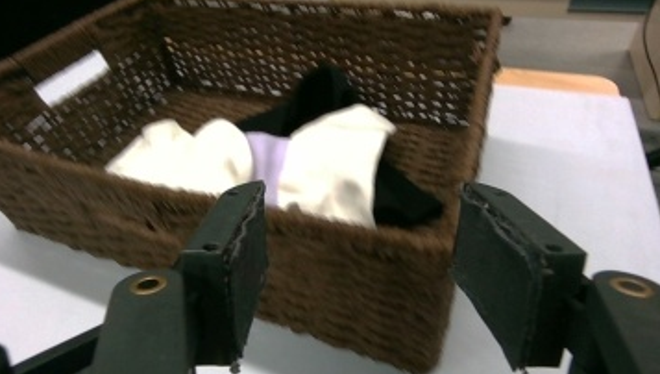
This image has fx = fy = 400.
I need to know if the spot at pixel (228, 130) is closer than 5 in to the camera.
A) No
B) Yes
A) No
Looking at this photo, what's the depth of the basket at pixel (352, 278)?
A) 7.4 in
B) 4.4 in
A) 7.4 in
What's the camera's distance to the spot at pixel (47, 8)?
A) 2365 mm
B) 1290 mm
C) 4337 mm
B) 1290 mm
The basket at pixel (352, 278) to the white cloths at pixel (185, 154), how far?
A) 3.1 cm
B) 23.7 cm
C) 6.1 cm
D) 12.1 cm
B) 23.7 cm
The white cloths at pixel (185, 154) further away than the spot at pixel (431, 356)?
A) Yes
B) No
A) Yes
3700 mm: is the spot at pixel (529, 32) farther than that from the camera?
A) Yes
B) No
B) No
